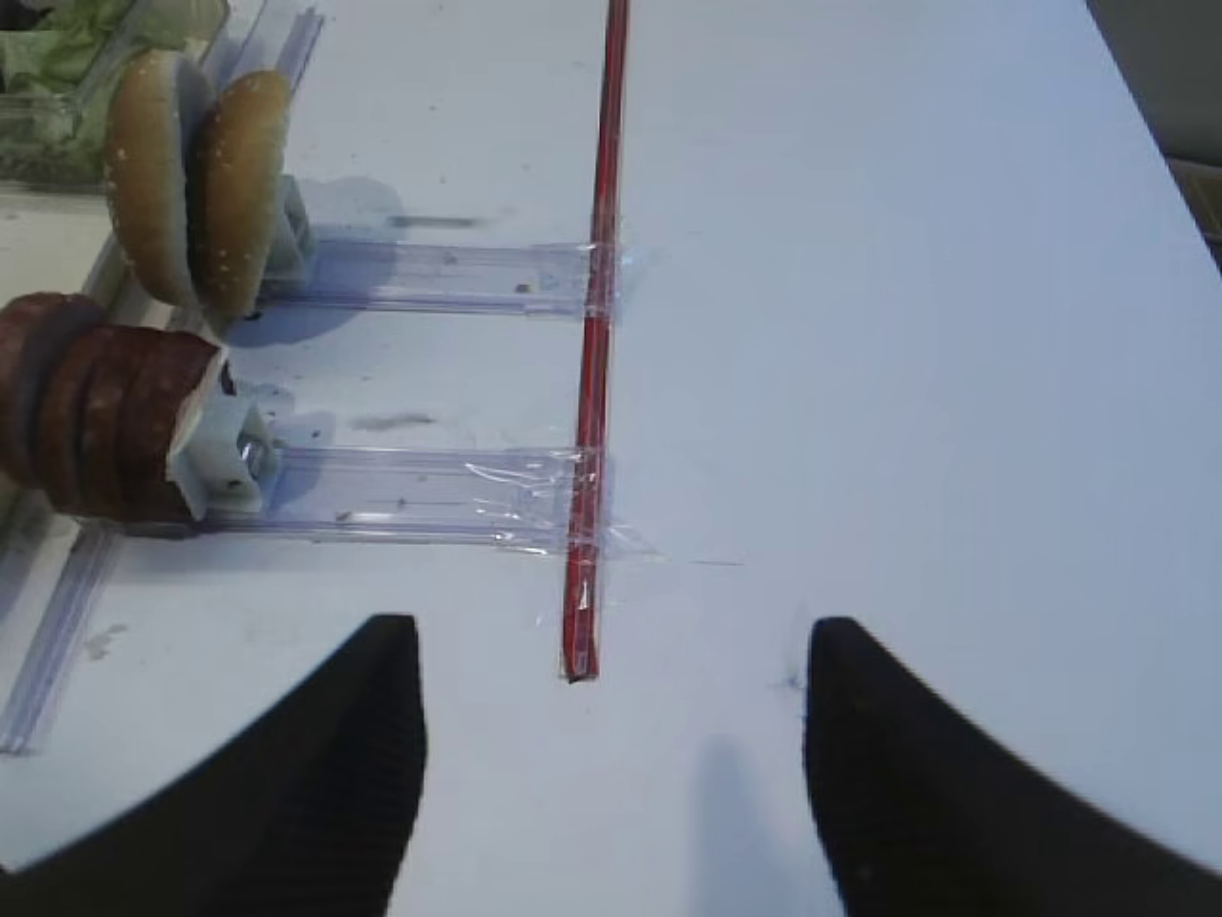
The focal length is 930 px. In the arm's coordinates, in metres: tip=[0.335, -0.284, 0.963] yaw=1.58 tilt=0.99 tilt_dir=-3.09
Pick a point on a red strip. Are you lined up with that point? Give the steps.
Red strip: pixel (604, 228)
Where the gripper would land if lowered vertically: (649, 903)
Error right in the image ≈ -0.015 m
Error up in the image ≈ 0.272 m
Image right, in the arm's axes = (cos(yaw), sin(yaw)) = (cos(1.58), sin(1.58)) = (-0.009, 1.000)
Image up, in the arm's axes = (-sin(yaw), cos(yaw)) = (-1.000, -0.009)
Move = error right · image right + error up · image up = -0.015 · (-0.009, 1.000) + 0.272 · (-1.000, -0.009) = (-0.272, -0.017) m
Target = tip + move = (0.335, -0.284) + (-0.272, -0.017) = (0.063, -0.301) m
Length of the move = √((-0.272)² + (-0.017)²) = 0.273 m
Lined up (within 0.02 m)? 0.273 ≥ 0.02, so no
